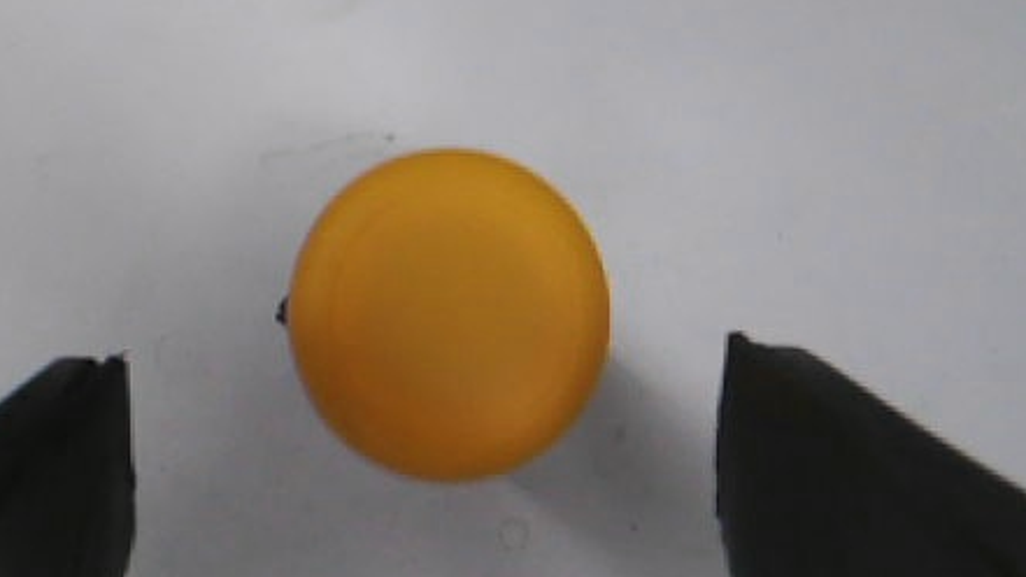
Please work out how wide the yellow button is.
A) 21 millimeters B) 38 millimeters

B

